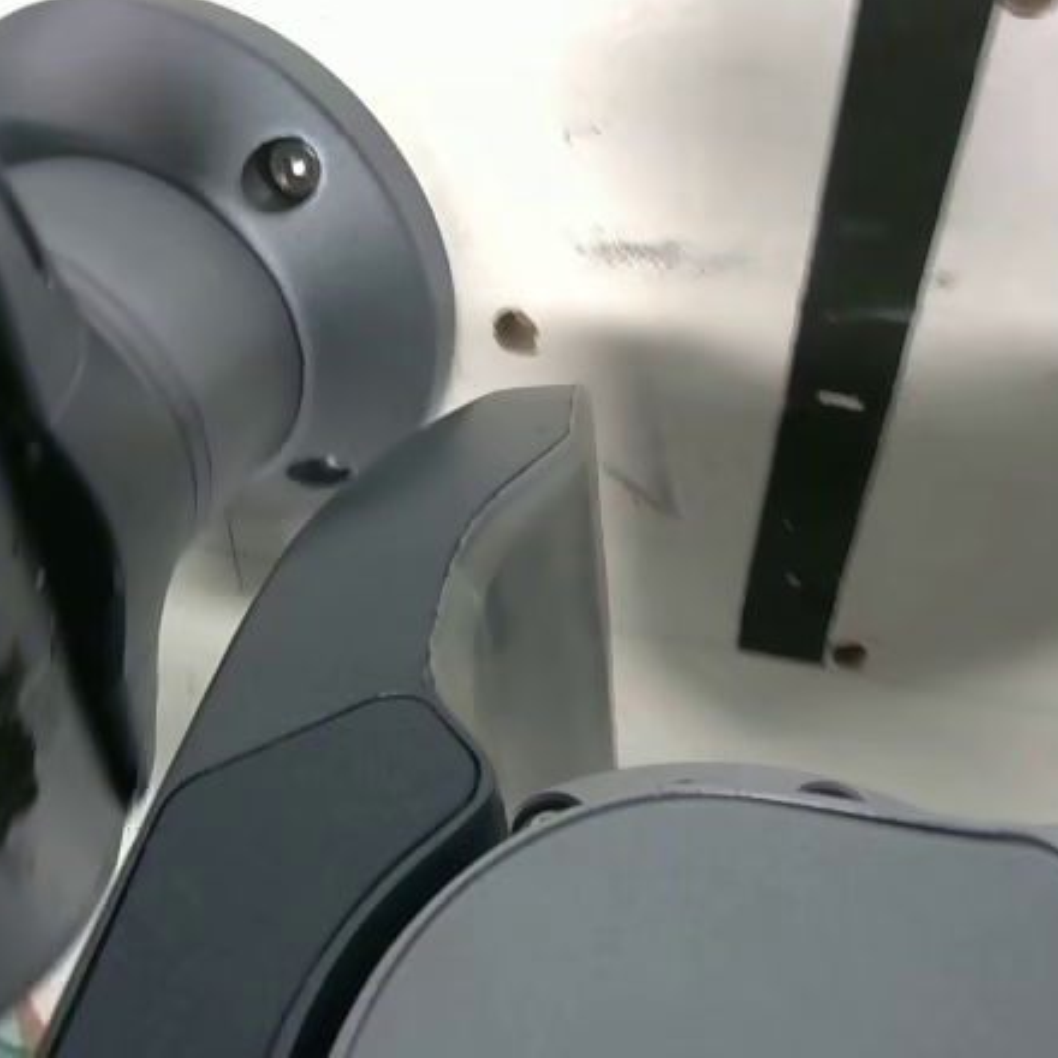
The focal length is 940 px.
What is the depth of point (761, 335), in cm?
17.1
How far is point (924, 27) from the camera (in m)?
0.138
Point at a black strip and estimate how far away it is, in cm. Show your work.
Location: (864, 313)
Opposite edges: (812, 263), (925, 286)
Span in the image = sqrt((925 - 812)**2 + (286 - 263)**2) = 115 px
True span ~ 1.9 cm
Depth = focal length * true span / span in the image = 940 * 1.9 / 115 = 15.5 cm
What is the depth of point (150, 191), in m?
0.151
